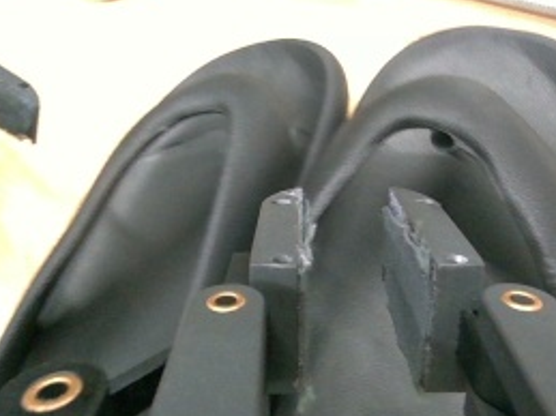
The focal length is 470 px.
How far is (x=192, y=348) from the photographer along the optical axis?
6.2cm

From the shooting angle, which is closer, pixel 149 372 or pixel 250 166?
pixel 149 372

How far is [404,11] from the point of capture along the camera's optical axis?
0.246m

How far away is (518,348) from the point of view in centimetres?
5.9

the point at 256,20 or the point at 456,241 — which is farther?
the point at 256,20

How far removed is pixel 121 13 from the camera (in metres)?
0.353

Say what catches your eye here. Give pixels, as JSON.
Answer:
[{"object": "strap", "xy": [368, 138]}]

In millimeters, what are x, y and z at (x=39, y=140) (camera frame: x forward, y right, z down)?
(307, -152, -43)

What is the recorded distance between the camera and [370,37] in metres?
0.245

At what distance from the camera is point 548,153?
4.23 inches

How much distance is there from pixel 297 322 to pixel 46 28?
1.297 ft

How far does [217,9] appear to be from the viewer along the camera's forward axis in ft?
1.018

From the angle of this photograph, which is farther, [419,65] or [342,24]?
[342,24]

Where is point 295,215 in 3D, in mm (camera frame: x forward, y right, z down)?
(95, 4, 2)

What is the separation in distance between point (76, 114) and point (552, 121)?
27.2cm

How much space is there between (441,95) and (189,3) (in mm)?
256

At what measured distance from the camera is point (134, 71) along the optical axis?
12.12 inches
